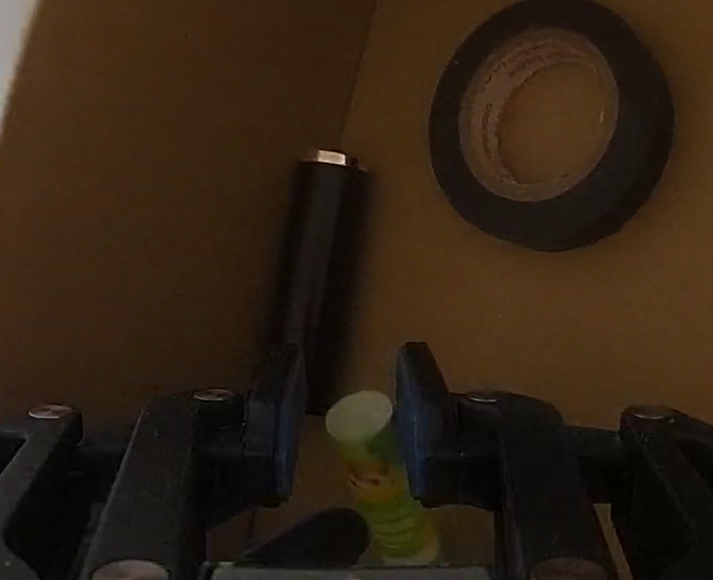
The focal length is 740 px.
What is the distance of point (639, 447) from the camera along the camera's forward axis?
8.5cm

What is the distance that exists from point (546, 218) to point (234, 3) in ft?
0.30

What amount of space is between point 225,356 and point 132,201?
0.05 metres

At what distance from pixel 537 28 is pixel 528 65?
1.0 centimetres

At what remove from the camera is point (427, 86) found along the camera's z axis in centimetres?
20.2

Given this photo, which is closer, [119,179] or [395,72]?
[119,179]

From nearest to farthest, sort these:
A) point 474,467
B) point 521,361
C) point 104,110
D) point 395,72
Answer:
1. point 474,467
2. point 104,110
3. point 521,361
4. point 395,72

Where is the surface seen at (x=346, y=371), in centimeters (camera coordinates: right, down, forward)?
(-0.3, 2.4, 21.7)

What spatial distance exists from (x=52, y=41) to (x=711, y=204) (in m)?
0.15

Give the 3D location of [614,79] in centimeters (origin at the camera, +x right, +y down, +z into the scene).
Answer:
(6.1, -4.8, 16.5)

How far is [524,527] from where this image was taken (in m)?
0.07

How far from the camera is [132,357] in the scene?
0.580ft

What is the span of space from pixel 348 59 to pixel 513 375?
98 millimetres

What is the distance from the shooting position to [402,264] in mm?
208

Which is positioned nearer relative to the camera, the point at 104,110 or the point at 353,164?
the point at 104,110

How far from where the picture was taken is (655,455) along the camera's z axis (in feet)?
0.27

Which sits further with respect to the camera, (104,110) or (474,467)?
(104,110)

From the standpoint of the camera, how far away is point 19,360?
15.4cm

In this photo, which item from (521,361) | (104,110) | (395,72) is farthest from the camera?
(395,72)

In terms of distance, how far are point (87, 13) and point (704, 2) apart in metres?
0.14

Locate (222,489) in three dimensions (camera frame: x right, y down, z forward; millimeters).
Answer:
(-17, 26, 95)

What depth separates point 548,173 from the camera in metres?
0.18

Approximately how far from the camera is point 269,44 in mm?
185
